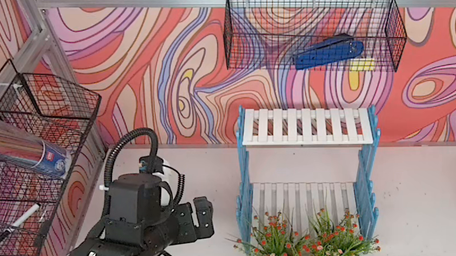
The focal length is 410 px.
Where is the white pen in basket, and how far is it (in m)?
(7, 232), 0.722 m
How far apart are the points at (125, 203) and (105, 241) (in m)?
0.062
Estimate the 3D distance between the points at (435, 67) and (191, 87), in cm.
64.3
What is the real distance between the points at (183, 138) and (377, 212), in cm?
63.8
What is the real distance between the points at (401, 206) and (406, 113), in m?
0.274
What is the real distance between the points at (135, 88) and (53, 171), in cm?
40.2
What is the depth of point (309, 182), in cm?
112.0
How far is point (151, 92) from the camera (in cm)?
112.3
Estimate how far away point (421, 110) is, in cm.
118.4
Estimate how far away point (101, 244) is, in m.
0.511
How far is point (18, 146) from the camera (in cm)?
70.1
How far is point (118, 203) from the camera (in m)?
0.527
